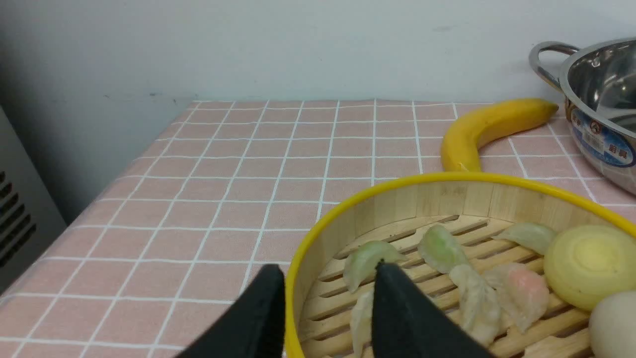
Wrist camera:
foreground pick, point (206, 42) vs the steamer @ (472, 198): the steamer @ (472, 198)
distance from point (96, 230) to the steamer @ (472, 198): 29.5 cm
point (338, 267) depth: 30.6 cm
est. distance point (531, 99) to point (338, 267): 28.3 cm
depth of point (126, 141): 60.2 cm
